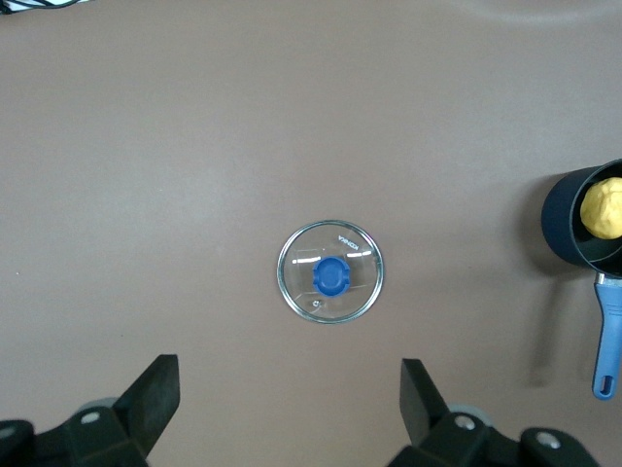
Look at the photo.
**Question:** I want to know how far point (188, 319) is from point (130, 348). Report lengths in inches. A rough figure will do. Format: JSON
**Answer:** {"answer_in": 4}

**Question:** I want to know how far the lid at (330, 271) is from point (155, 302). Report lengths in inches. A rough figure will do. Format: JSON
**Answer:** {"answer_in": 12}

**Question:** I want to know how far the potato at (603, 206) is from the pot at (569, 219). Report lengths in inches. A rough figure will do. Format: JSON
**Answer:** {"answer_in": 2}

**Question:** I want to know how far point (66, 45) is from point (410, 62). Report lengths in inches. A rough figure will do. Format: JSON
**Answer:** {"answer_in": 22}

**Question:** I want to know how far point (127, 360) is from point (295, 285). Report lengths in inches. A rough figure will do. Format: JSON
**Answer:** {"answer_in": 13}

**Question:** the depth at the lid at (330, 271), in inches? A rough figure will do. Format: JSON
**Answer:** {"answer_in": 23}

